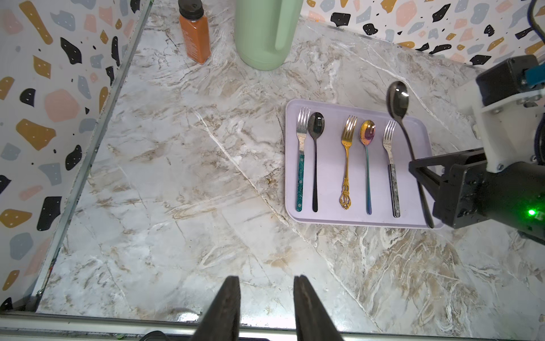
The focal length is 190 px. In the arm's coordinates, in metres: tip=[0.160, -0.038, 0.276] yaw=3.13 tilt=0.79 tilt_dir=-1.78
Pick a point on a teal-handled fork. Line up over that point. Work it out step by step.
Teal-handled fork: pixel (303, 116)
Where the gripper would land: (241, 251)
Gap right in the image ≈ 0.132 m
Gap up in the image ≈ 0.273 m
Image right, in the arm's axes = (cos(yaw), sin(yaw)) = (cos(3.13), sin(3.13)) = (-1.000, 0.012)
Image up, in the arm's axes = (-sin(yaw), cos(yaw)) = (-0.012, -1.000)
Move = gap right · image right + gap up · image up = 0.132 · (-1.000, 0.012) + 0.273 · (-0.012, -1.000) = (-0.135, -0.271) m
Target = tip + move = (0.160, -0.038) + (-0.135, -0.271) = (0.025, -0.309) m
Length of the move = √((-0.135)² + (-0.271)²) = 0.303 m
Lined up to begin with (within 0.02 m)? 0.303 ≥ 0.02, so no
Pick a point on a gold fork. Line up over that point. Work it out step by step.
Gold fork: pixel (345, 201)
Where the gripper would land: (241, 251)
Gap right in the image ≈ 0.214 m
Gap up in the image ≈ 0.089 m
Image right, in the arm's axes = (cos(yaw), sin(yaw)) = (cos(3.13), sin(3.13)) = (-1.000, 0.012)
Image up, in the arm's axes = (-sin(yaw), cos(yaw)) = (-0.012, -1.000)
Move = gap right · image right + gap up · image up = 0.214 · (-1.000, 0.012) + 0.089 · (-0.012, -1.000) = (-0.215, -0.086) m
Target = tip + move = (0.160, -0.038) + (-0.215, -0.086) = (-0.055, -0.124) m
Length of the move = √((-0.215)² + (-0.086)²) = 0.232 m
Lined up to begin with (within 0.02 m)? 0.232 ≥ 0.02, so no
